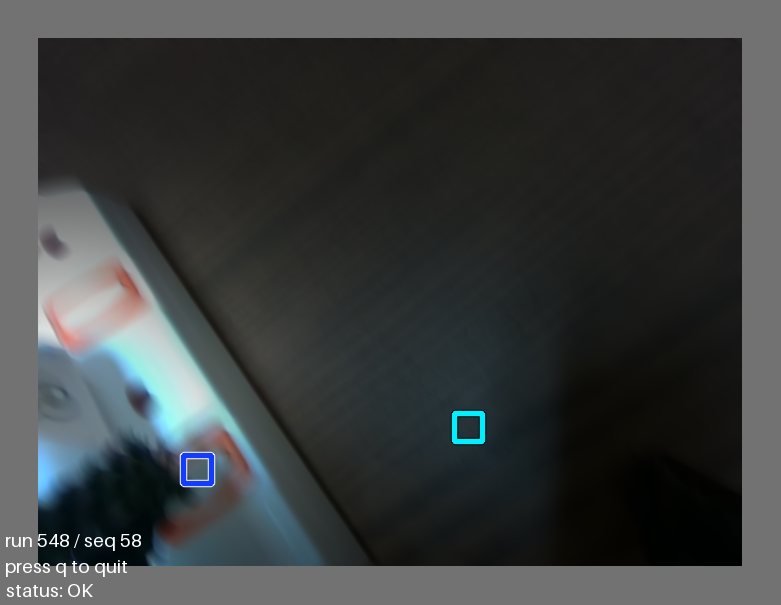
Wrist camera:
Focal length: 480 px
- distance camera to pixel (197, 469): 4.3 inches
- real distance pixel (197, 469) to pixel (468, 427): 2.5 inches
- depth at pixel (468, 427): 4.5 inches
